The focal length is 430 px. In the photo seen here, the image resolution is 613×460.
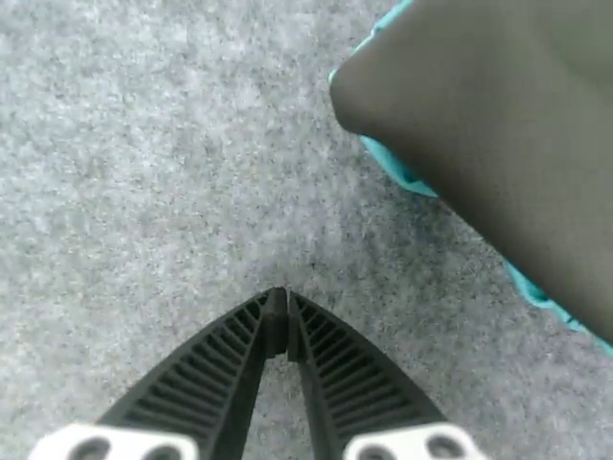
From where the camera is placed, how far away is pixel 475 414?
0.447 feet

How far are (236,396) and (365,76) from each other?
2.84 inches

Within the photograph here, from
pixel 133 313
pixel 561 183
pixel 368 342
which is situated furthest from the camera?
pixel 133 313

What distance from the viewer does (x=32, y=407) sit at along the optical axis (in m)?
0.13

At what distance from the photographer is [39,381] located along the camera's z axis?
0.416 ft

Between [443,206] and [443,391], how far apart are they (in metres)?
0.06

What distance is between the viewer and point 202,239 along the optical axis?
5.39 inches

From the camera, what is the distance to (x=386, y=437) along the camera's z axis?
0.245 ft

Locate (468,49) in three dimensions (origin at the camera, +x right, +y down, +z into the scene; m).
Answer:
(0.030, -0.035, 0.084)

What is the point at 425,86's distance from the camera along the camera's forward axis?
0.281 ft

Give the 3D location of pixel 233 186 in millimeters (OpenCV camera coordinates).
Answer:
(-27, -14, 140)

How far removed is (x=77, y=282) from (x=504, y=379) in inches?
5.39

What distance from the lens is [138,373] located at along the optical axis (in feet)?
0.42

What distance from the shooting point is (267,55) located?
5.80 inches

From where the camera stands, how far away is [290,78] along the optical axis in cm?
14.7

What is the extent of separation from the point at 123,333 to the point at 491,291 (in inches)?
4.62

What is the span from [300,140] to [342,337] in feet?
0.22

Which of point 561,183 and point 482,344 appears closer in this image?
point 561,183

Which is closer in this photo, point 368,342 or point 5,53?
point 368,342

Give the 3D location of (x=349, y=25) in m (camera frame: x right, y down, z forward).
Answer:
(0.012, -0.072, 0.151)

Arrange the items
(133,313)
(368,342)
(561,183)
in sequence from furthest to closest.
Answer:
(133,313) > (368,342) > (561,183)

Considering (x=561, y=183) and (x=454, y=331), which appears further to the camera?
(x=454, y=331)

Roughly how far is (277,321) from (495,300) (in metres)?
0.07
